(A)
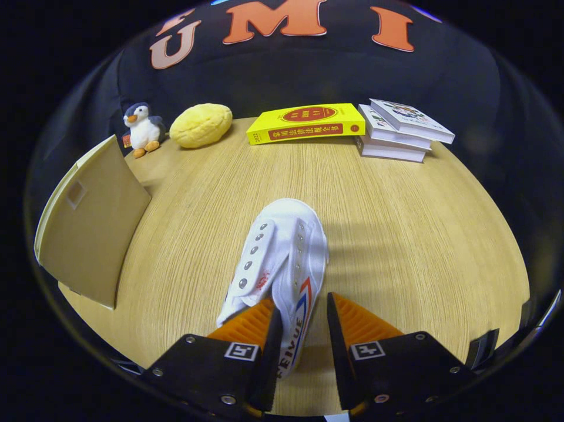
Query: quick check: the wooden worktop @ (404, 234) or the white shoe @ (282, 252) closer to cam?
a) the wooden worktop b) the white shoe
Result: b
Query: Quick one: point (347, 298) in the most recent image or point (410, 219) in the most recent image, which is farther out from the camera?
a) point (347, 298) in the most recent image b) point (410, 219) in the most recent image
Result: b
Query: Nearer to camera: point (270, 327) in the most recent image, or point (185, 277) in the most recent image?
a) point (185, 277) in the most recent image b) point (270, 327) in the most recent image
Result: b
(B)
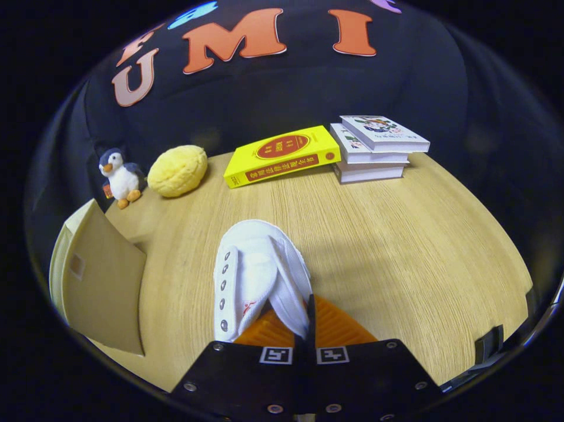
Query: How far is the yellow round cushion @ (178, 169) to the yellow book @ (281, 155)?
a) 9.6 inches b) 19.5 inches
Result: a
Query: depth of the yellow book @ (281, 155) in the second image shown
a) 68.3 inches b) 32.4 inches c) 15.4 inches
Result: c
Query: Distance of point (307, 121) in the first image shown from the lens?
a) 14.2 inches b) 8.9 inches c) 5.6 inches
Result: a
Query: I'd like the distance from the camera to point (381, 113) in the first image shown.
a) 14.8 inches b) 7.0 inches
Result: a
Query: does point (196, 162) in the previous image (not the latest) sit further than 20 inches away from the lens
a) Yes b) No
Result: b
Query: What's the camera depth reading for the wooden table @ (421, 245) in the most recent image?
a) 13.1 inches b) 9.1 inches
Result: b
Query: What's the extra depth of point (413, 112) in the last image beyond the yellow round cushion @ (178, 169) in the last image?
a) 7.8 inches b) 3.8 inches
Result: b
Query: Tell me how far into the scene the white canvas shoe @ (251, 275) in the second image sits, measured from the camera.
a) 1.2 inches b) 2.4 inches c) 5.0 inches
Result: c
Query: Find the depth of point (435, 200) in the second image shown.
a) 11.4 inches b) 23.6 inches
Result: a
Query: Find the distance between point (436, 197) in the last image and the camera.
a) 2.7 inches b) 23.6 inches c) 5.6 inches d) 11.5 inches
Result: d
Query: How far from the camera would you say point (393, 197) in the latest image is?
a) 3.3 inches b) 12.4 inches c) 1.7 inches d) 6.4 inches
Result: b
